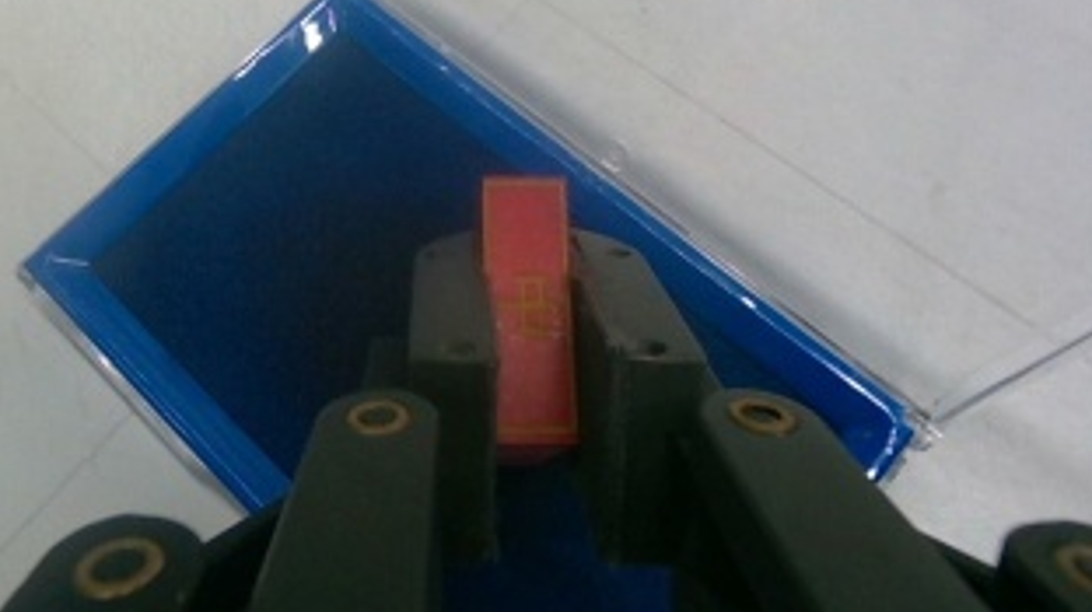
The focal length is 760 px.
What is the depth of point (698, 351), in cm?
7.7
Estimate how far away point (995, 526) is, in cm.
13.0
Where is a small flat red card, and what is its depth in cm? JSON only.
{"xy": [526, 295], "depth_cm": 9.5}
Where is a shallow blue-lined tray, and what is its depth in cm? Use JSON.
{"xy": [148, 309], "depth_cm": 13.4}
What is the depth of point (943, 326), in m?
0.141
